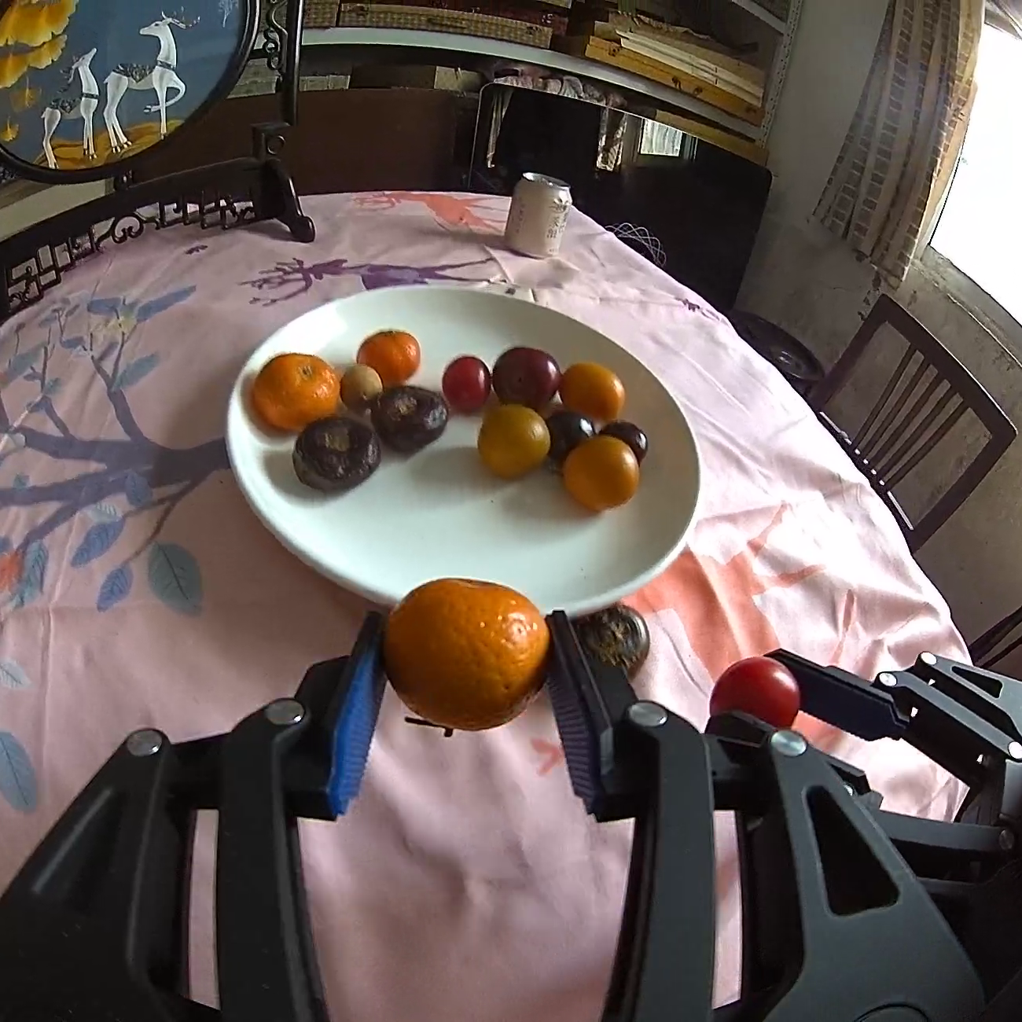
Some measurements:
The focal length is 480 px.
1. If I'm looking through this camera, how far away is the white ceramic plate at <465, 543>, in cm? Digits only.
22.2
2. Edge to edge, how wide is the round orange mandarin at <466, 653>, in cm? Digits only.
3.8
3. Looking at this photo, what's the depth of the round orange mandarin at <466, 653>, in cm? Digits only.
9.9
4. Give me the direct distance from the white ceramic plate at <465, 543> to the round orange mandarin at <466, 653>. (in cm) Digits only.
12.4
